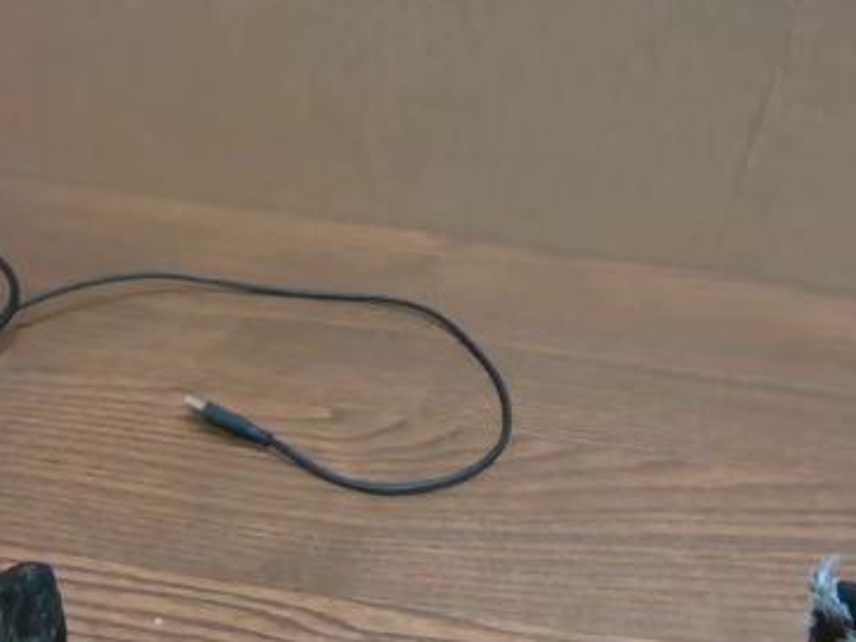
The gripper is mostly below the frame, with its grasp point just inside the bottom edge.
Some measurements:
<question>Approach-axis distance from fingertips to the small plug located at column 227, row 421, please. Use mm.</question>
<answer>248</answer>
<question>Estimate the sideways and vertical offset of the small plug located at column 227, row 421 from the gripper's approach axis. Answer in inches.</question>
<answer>left 4.2, down 5.0</answer>
